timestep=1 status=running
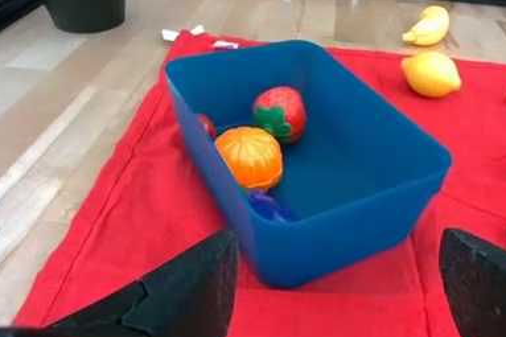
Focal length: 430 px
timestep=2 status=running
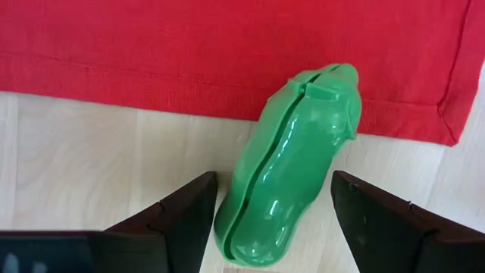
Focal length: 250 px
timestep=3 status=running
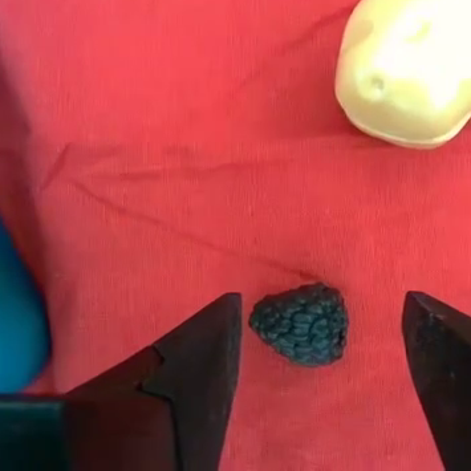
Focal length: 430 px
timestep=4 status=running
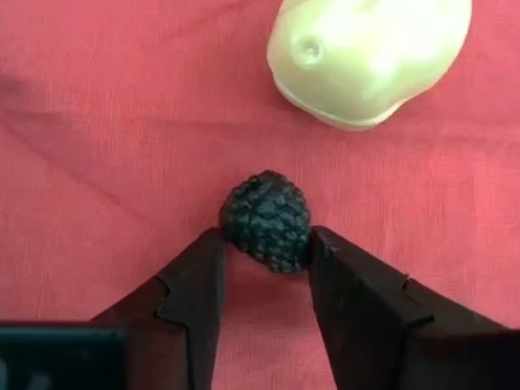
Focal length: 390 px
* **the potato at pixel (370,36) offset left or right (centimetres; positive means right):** +2.5
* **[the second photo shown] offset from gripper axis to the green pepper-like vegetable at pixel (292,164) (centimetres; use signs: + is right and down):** +0.6, -2.0
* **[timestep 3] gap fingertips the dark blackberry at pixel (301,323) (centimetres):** 0.9
